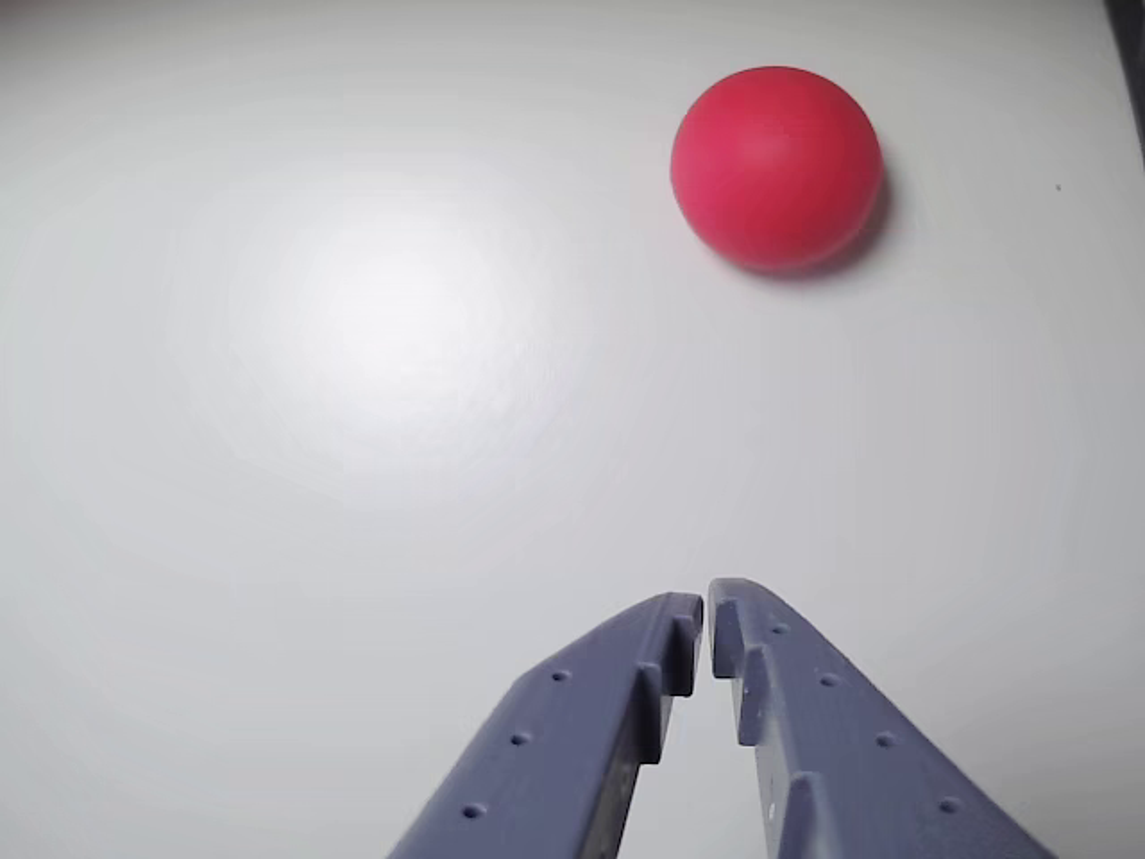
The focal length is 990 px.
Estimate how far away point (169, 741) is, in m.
0.285
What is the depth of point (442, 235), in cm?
30.0
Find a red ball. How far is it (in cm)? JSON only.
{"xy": [777, 160], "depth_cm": 24.7}
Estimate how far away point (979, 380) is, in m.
0.294
